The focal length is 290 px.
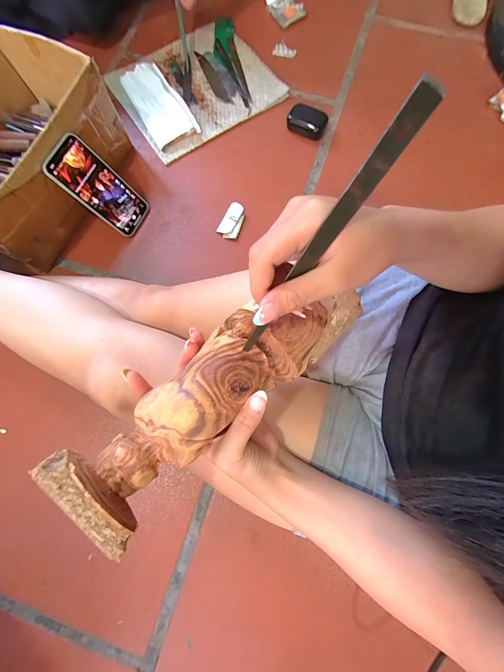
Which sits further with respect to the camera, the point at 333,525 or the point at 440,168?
the point at 440,168

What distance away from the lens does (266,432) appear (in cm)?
29.4

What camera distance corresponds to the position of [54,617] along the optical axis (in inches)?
16.60

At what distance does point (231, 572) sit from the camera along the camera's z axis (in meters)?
0.425

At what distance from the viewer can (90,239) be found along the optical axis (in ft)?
1.884

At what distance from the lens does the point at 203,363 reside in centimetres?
23.6

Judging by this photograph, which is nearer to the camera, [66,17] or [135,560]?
[135,560]

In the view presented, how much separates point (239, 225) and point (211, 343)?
0.362 m

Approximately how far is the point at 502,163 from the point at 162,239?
694mm

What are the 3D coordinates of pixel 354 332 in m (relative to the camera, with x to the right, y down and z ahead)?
(0.123, -0.004, 0.350)

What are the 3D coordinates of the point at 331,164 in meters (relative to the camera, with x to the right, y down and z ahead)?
(0.159, -0.345, 0.587)

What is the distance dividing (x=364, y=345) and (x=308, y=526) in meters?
0.198

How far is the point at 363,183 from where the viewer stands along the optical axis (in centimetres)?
15.8

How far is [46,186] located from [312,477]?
566 millimetres

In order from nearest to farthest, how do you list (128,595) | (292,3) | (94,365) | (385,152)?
(385,152) < (94,365) < (128,595) < (292,3)

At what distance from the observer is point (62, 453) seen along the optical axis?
216mm

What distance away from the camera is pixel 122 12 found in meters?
0.693

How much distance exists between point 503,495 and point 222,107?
0.764 meters

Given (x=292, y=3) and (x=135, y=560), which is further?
(x=292, y=3)

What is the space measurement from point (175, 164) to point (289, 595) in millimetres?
773

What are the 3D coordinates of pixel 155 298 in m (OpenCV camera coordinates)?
(-0.131, -0.051, 0.396)

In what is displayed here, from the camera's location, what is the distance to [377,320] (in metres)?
0.338

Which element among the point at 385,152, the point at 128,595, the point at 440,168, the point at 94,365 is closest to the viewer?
the point at 385,152
